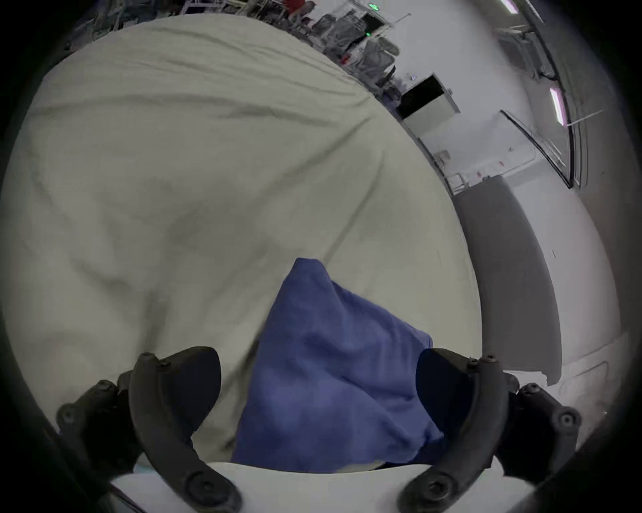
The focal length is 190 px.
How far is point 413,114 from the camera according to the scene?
15.146 ft

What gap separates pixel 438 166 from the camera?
5.885 meters

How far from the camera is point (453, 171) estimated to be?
5.815 metres

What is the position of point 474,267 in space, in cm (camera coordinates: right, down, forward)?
(97.5, 6.1, 95.6)

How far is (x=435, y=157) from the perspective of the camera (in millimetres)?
5665

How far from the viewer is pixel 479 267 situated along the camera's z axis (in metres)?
0.930

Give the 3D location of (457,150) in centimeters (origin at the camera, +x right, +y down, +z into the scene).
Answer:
(496.2, -389.9, 504.0)

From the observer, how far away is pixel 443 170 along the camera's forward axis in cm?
595.7

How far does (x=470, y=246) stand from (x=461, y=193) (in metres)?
0.494

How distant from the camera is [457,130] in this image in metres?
4.438

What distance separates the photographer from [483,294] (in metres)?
0.841

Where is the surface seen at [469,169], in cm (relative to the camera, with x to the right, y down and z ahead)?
(578.3, -344.6, 541.5)

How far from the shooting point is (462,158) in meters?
5.220
